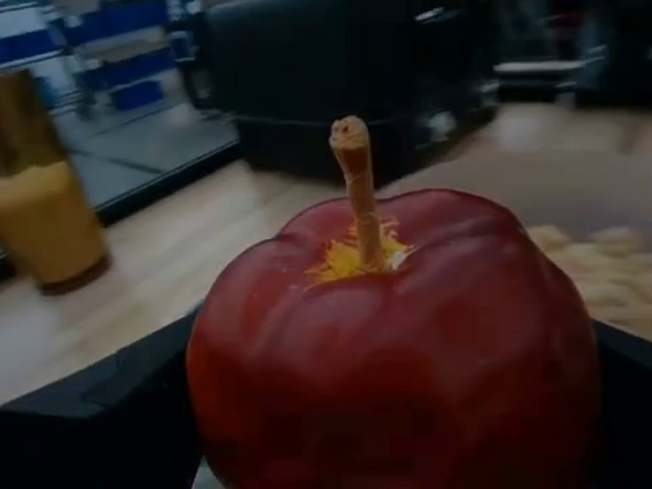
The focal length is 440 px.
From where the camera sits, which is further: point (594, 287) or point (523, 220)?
point (523, 220)

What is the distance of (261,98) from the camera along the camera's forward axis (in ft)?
1.445

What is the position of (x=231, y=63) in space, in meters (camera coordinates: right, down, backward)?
(-0.094, -0.181, -0.445)

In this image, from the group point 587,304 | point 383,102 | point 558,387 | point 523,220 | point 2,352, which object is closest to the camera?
point 558,387

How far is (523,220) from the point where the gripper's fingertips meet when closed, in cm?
17.5

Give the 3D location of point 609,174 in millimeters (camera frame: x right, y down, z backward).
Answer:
(147, -36, -220)

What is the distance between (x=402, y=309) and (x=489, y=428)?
0.021 m

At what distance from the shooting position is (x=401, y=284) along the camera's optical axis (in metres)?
0.069

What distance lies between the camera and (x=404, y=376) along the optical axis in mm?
61

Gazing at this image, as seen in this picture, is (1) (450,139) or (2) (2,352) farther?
(1) (450,139)

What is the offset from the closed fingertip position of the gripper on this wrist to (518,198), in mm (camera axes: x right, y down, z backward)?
(95, -46, -140)

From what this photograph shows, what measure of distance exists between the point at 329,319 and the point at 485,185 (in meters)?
0.213

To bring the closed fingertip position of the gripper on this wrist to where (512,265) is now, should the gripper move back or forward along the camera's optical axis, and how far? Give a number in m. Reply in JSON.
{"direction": "back", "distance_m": 0.037}

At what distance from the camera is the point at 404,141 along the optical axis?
0.382 metres

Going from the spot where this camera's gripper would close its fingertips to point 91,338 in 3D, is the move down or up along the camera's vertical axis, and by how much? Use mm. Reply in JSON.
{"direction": "down", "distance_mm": 41}

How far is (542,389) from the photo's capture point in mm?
64

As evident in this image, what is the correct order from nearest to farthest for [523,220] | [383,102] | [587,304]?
[587,304], [523,220], [383,102]

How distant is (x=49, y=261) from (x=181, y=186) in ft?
0.602

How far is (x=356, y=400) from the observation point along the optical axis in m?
0.062

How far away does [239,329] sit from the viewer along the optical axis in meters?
0.072

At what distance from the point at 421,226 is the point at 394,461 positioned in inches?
1.64

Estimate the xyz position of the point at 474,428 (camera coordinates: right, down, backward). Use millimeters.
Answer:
(21, 26, -61)

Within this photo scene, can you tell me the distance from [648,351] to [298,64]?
36.7 cm

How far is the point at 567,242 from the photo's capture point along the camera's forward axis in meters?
0.215

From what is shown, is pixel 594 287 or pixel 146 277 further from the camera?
pixel 146 277

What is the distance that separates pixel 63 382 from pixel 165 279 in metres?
0.283

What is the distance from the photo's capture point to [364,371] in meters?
0.062
